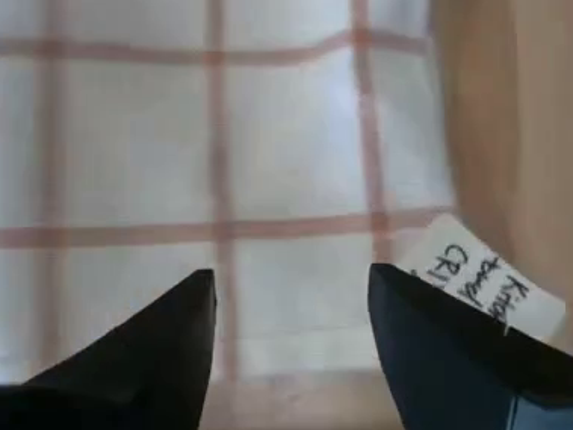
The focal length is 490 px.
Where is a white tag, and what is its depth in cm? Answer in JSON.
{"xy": [478, 285], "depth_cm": 18.4}
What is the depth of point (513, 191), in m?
0.187
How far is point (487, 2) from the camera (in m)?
0.187
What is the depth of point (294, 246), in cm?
17.8
